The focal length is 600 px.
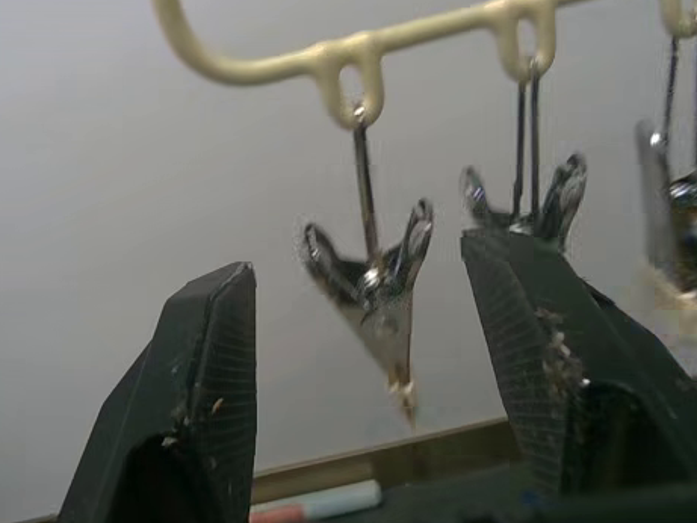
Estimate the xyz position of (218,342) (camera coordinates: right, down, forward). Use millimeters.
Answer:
(-17, 11, 77)

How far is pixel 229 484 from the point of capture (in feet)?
0.24

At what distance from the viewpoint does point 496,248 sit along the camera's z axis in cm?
9.0

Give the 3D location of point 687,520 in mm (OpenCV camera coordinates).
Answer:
(32, 24, 57)

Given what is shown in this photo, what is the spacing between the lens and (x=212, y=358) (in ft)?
0.24

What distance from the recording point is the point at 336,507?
38.07 inches

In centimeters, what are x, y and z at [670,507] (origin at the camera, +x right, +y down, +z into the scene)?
(3.1, 2.4, 5.8)

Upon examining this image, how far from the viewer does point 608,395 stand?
0.07 metres

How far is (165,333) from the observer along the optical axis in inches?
3.00

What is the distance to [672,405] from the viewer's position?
6.6 cm

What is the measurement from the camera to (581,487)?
70 millimetres

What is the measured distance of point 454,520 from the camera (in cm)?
6.2
